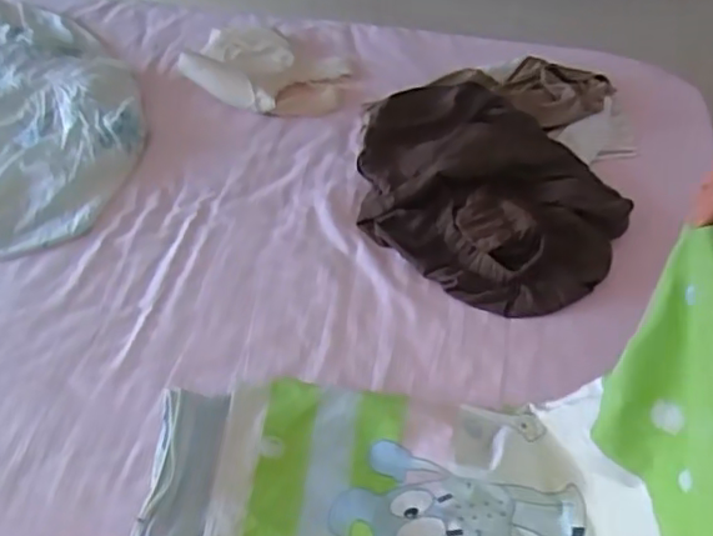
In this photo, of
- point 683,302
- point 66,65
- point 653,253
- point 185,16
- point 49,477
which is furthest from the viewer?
point 185,16

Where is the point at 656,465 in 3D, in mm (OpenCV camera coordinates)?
(256, 169, 622)

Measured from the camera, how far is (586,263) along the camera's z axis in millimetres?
883

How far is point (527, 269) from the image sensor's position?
2.864 ft

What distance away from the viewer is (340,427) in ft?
2.565

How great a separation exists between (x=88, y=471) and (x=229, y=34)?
664 millimetres

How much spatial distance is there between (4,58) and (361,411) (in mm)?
759

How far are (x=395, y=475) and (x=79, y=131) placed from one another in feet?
2.030

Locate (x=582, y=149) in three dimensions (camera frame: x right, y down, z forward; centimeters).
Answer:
(31.2, -16.4, 99.8)

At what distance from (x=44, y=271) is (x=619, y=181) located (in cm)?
77.1

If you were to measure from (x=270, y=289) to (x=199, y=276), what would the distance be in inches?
3.65

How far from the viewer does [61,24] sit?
1.146 meters

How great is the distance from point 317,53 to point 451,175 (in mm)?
358

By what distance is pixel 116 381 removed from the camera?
2.696ft

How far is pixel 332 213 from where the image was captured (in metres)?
0.954

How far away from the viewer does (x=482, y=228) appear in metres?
0.888

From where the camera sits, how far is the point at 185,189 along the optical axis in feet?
3.343

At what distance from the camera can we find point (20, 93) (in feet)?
3.379

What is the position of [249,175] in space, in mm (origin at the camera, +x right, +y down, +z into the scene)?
(-147, -126, 988)

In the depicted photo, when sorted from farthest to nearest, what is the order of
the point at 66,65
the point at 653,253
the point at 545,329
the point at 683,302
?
the point at 66,65 → the point at 653,253 → the point at 545,329 → the point at 683,302

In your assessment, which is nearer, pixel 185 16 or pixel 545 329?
pixel 545 329

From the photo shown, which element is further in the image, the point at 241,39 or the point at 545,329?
the point at 241,39
